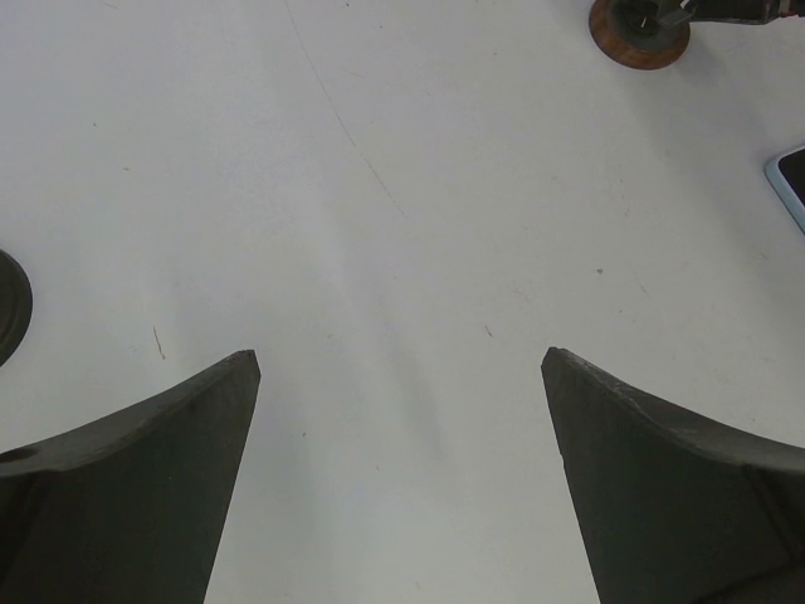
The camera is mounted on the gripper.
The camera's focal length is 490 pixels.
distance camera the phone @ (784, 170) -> The camera is 41.4 cm from the phone @ (784, 170).
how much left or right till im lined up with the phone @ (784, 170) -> Should be 32.4 cm right.
